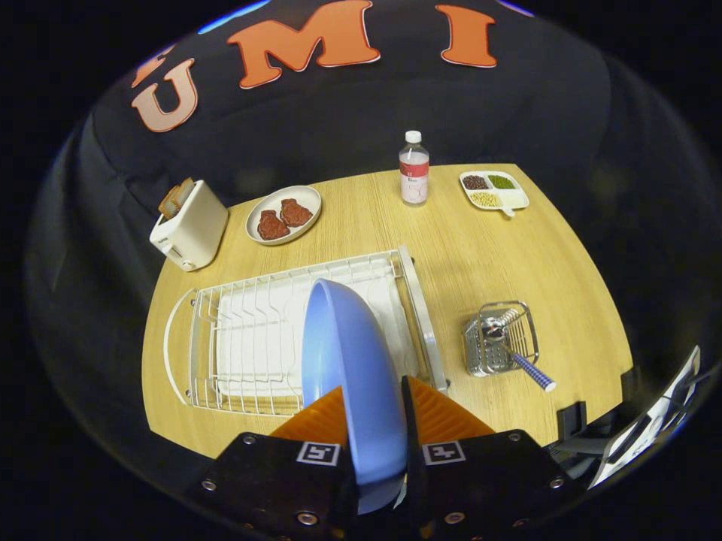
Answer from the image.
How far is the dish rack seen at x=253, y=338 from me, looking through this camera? Somewhere near 15.4 inches.
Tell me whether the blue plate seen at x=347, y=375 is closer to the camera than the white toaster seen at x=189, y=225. Yes
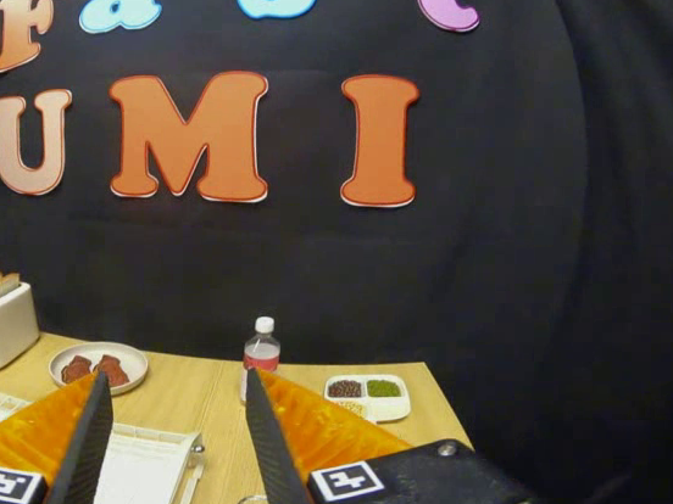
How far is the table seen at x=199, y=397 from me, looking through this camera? Somewhere near 25.0 inches.
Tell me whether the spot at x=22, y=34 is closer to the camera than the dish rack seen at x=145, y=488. No
